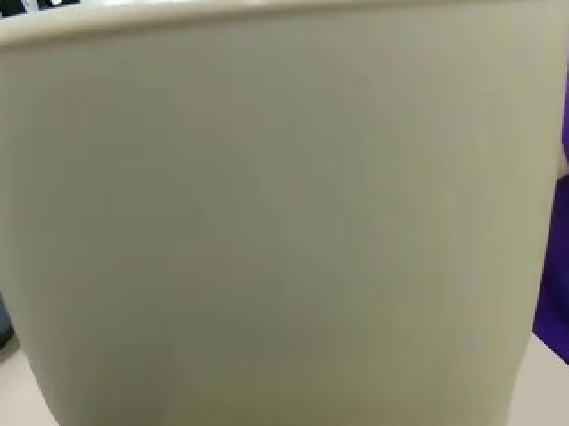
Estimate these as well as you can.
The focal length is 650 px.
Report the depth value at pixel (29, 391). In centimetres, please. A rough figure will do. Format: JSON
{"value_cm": 34}
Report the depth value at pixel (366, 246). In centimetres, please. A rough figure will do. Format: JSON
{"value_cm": 6}
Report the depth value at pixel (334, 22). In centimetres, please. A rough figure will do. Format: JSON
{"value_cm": 6}
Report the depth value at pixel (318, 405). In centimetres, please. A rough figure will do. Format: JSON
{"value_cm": 7}
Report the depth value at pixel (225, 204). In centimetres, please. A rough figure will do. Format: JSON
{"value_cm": 6}
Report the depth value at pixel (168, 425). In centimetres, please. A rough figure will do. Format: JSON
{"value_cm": 8}
